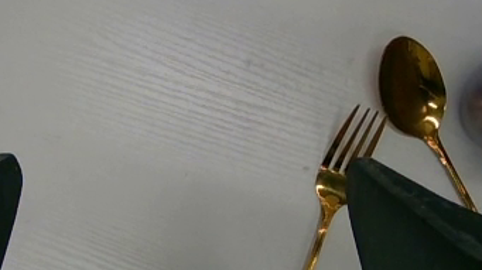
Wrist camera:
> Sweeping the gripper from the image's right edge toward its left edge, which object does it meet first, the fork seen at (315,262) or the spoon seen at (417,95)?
the spoon
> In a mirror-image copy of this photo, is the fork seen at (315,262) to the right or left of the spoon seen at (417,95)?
right
